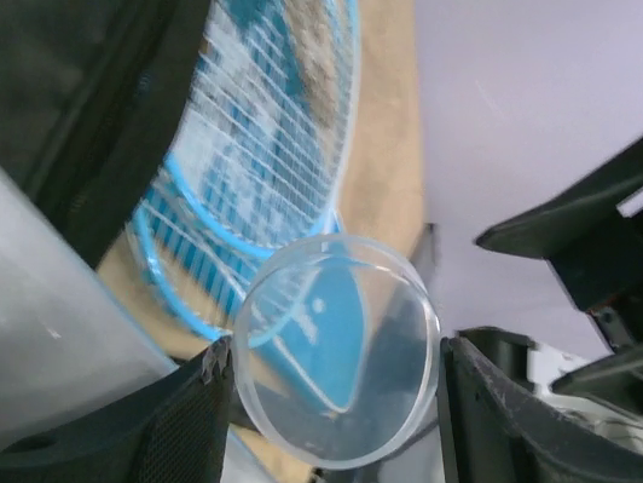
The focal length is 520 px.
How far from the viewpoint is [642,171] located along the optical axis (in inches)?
9.61

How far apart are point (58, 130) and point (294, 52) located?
0.173 meters

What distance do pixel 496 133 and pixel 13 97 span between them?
0.675 metres

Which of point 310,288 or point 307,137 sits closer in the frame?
point 310,288

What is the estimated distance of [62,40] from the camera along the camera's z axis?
16.4 cm

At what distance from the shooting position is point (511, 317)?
0.839 meters

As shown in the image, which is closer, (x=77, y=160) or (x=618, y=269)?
(x=77, y=160)

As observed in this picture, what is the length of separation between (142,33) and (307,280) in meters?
0.109

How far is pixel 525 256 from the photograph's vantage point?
0.894ft

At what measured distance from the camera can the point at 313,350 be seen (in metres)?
0.142

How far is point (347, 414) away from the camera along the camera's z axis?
0.141 metres

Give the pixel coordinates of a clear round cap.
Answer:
(336, 366)

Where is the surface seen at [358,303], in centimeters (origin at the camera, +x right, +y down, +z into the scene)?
(1.0, 1.7, 14.1)

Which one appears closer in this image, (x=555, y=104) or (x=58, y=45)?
(x=58, y=45)

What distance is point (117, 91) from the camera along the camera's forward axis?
0.587 ft

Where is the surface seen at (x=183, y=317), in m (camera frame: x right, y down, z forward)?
(-0.056, 0.031, 0.219)

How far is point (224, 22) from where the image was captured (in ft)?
0.822

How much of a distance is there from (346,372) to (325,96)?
0.236 m
